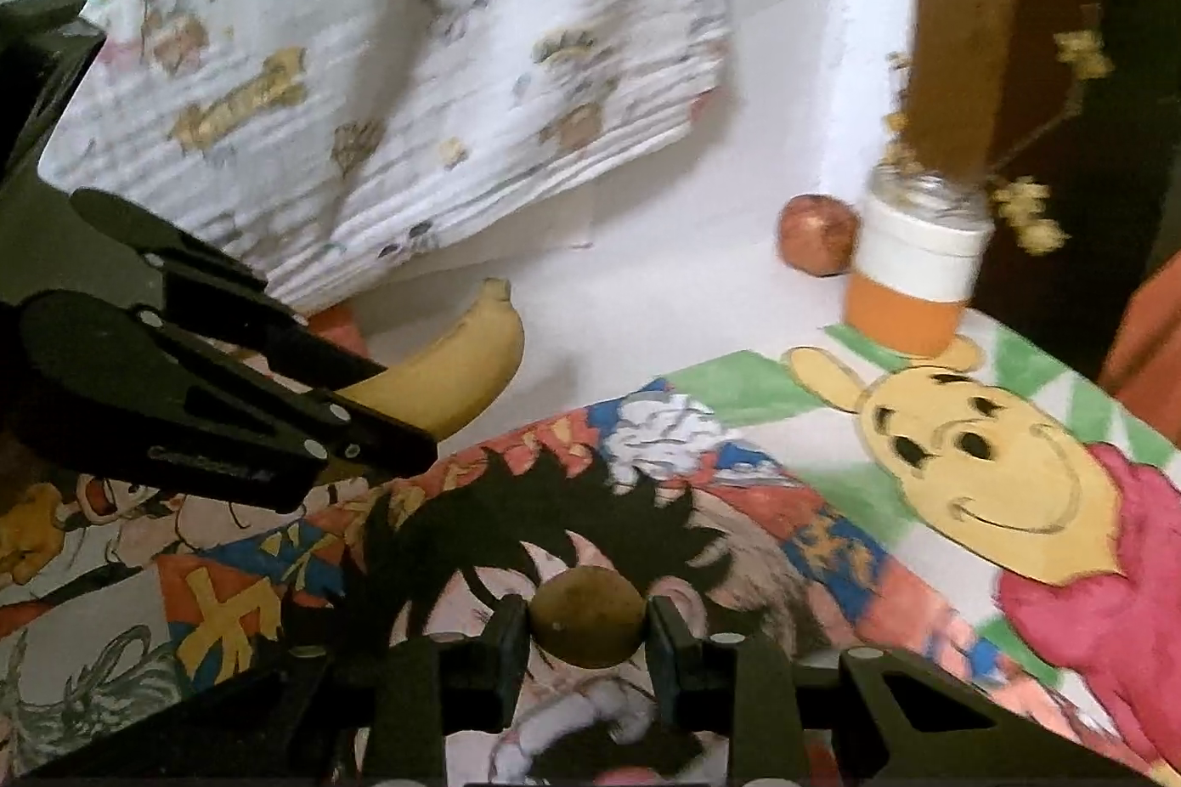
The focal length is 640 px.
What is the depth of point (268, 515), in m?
0.256
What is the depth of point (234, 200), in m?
0.255
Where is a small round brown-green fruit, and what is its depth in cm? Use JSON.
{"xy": [589, 616], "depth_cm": 13.7}
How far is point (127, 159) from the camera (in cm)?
21.2
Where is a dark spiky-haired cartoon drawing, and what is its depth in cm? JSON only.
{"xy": [580, 504], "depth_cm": 26.5}
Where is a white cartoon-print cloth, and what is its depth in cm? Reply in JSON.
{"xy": [427, 104], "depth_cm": 28.9}
